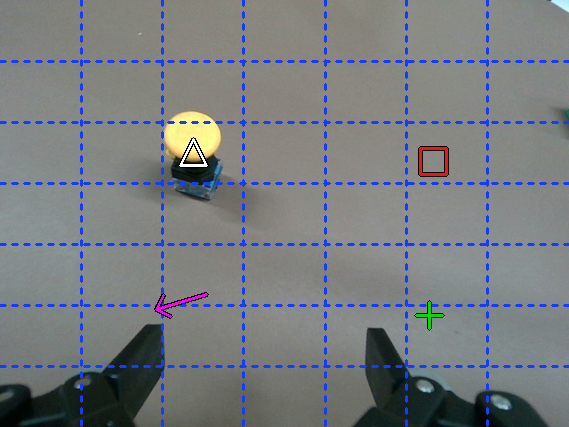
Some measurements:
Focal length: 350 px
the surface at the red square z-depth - 0.37 m
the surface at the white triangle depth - 0.23 m
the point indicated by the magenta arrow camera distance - 0.26 m
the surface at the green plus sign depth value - 0.30 m
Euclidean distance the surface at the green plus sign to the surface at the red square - 0.16 m
